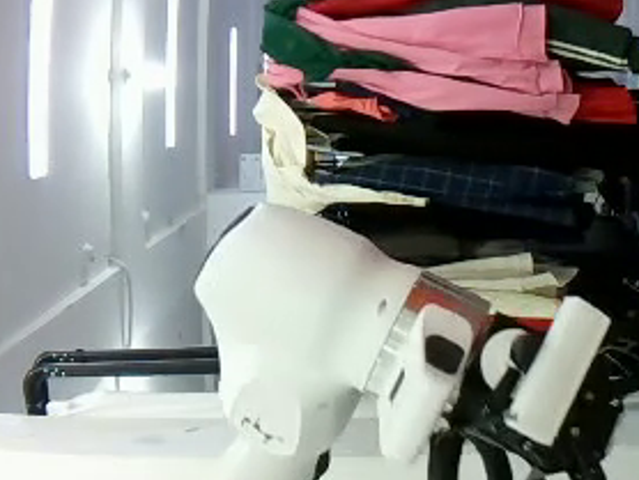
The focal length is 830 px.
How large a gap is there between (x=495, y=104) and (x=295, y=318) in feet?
4.706

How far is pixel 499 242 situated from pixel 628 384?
1.563 meters

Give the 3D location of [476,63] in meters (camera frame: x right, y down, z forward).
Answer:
(0.342, -0.397, 1.808)

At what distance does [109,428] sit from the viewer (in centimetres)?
213.5

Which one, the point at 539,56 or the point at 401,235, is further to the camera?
the point at 401,235

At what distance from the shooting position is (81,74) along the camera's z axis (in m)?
3.917

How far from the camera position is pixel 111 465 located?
1.944 metres

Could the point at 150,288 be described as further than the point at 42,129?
Yes

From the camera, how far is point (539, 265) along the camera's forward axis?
81.06 inches

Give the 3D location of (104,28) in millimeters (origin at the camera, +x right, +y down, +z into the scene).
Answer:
(-1163, -1103, 4250)

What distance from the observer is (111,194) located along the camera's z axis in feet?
14.349

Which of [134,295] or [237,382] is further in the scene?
[134,295]

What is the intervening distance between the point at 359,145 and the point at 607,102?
1.961 feet

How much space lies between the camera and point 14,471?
197.5 cm

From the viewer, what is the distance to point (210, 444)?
199.8 cm

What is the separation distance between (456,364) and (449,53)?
1452 millimetres

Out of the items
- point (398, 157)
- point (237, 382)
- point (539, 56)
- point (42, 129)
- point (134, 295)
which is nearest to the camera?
point (237, 382)

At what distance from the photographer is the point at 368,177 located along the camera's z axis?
6.411 feet

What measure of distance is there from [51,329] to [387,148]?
6.652 feet

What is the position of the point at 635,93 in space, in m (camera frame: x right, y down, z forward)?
(0.768, -0.371, 1.930)

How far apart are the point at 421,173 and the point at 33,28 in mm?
2119

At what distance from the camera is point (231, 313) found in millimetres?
527

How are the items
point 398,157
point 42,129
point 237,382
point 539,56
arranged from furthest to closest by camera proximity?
1. point 42,129
2. point 398,157
3. point 539,56
4. point 237,382
